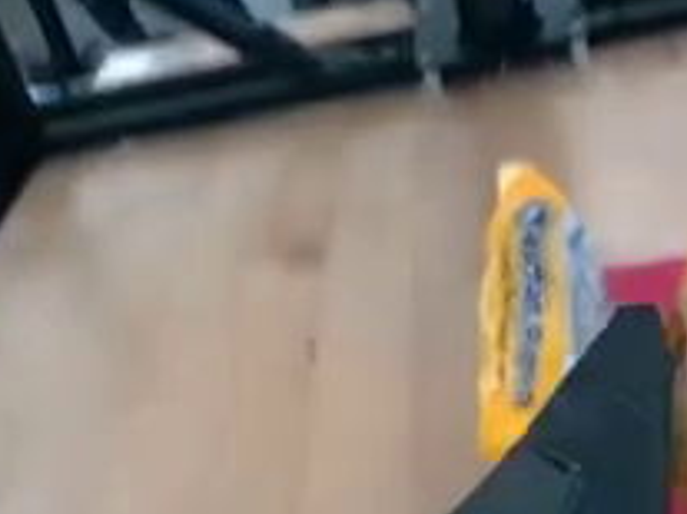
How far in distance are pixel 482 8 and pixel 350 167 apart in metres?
0.15

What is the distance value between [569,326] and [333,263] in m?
0.27

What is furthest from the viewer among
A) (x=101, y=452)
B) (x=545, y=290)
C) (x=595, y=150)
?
(x=595, y=150)

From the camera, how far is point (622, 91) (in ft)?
2.22

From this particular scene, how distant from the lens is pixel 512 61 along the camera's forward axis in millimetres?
746

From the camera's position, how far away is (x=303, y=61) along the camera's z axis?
786mm

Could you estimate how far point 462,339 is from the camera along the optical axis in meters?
0.51

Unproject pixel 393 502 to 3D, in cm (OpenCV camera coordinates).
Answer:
(2.2, 9.7, 44.2)

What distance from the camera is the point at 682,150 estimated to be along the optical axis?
596mm

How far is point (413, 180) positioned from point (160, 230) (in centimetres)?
15.7

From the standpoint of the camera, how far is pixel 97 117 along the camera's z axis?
82.3cm

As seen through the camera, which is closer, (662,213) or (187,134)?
(662,213)

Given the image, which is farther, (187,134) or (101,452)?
(187,134)

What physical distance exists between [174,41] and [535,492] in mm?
867

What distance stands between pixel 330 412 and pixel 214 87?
15.01 inches

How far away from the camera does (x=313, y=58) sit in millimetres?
786

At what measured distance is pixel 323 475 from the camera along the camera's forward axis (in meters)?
0.47

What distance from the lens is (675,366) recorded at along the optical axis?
0.09 metres

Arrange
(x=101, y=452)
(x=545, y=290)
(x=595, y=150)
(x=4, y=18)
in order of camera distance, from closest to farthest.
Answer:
1. (x=545, y=290)
2. (x=101, y=452)
3. (x=595, y=150)
4. (x=4, y=18)

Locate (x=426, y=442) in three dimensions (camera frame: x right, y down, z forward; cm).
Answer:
(3.7, 7.8, 46.5)

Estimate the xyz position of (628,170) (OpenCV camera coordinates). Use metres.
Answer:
(0.162, -0.049, 0.595)

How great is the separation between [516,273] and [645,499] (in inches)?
12.02
